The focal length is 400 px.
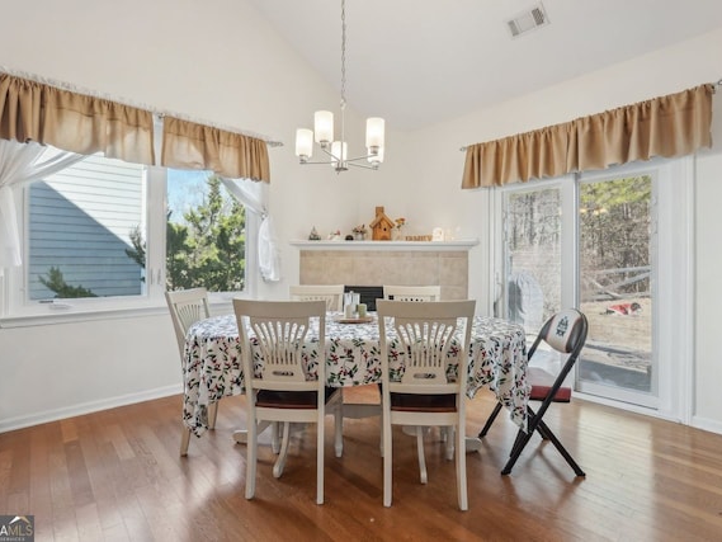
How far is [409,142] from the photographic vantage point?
480 cm

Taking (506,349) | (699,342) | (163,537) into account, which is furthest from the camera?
(699,342)

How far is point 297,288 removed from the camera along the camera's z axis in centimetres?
308

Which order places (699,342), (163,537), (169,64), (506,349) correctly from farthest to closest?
(169,64)
(699,342)
(506,349)
(163,537)

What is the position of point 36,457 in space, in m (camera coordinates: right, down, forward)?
(-1.87, 1.07, 2.29)

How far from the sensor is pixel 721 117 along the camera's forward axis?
2.65 m

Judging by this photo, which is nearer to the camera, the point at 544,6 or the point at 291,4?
the point at 544,6

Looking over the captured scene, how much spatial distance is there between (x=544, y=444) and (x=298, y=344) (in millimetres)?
1748

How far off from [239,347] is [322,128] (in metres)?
1.31

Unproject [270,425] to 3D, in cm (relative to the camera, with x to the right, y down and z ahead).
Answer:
(-60, 102, 264)

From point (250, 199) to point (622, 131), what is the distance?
319cm

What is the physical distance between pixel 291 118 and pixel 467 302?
326cm

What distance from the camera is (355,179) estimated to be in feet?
15.8

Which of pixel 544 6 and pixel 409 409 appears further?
pixel 544 6

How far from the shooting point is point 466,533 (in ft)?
5.45

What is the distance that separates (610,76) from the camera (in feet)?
10.4

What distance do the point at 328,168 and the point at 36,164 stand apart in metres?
2.62

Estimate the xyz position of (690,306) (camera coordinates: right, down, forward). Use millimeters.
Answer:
(2318, 250, 2809)

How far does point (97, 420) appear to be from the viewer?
285 centimetres

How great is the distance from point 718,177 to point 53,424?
15.9 ft

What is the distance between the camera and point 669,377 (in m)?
2.95

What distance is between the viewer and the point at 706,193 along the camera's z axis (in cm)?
274

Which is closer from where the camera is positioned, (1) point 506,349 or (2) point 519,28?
(1) point 506,349
